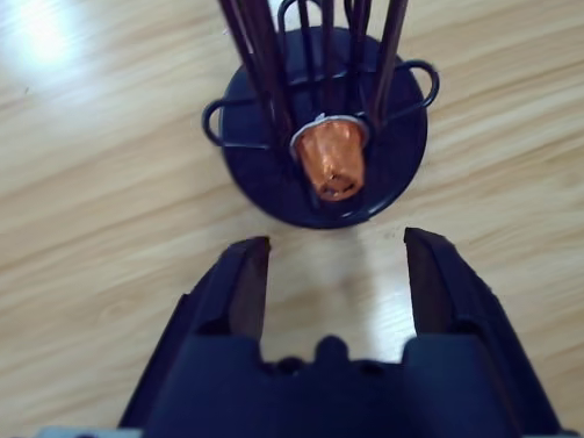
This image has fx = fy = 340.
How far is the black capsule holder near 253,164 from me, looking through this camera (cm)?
Depth: 19.0 centimetres.
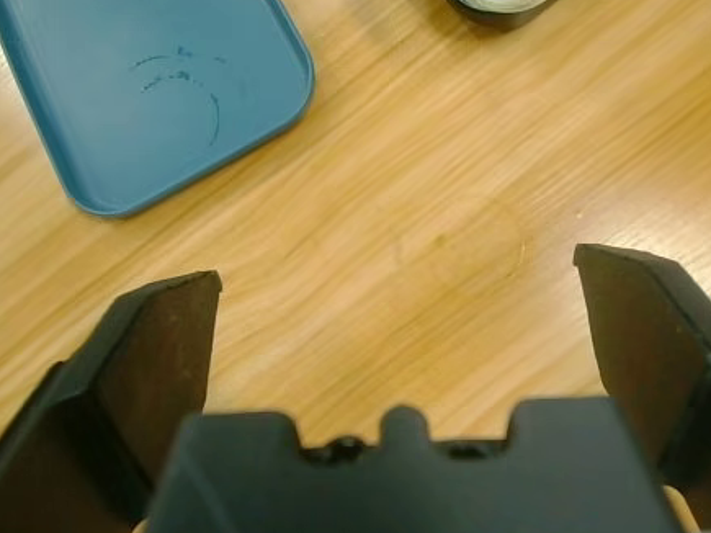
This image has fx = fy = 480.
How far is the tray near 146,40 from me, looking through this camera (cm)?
Depth: 33.6 centimetres.
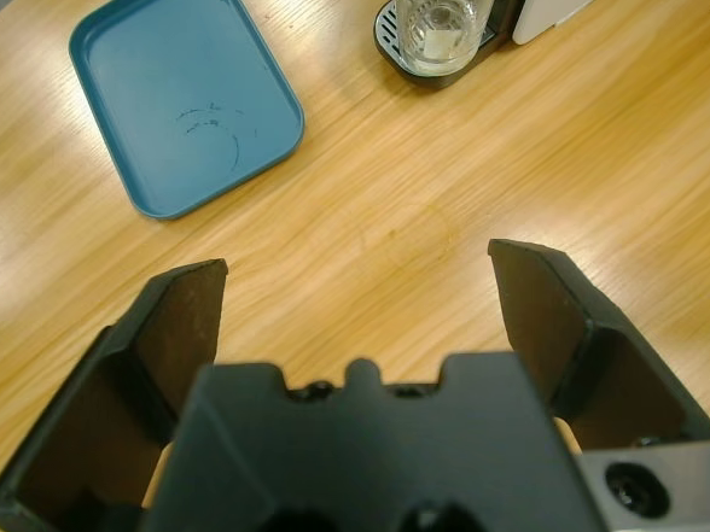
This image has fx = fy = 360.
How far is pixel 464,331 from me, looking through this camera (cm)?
Depth: 27.9 centimetres.
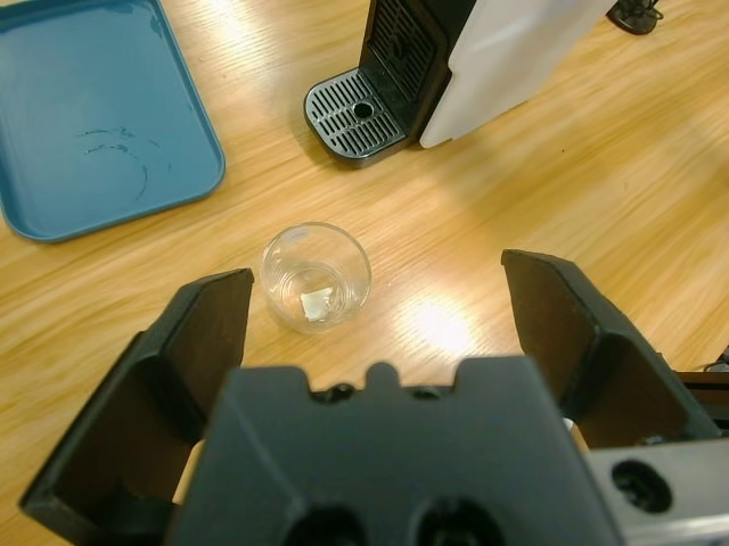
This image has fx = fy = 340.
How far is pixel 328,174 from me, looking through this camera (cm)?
Depth: 32.6 centimetres.
